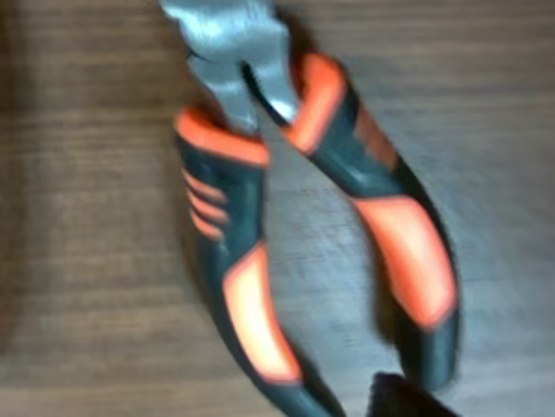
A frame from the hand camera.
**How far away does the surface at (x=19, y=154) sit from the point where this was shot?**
Roughly 11.7 cm.

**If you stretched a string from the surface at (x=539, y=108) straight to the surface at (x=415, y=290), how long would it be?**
approx 5.0 cm

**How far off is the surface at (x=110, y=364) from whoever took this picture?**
Roughly 14.8 cm from the viewpoint.

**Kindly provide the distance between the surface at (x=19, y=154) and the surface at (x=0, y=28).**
Somewhere around 2.6 cm.

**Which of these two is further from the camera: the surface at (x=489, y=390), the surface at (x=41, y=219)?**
The surface at (x=489, y=390), by depth.

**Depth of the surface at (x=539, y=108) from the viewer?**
The depth is 14.6 cm.

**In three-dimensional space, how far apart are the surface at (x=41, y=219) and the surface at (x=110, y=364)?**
It's about 4.4 cm.

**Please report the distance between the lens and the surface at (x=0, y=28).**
I'd estimate 10.5 cm.

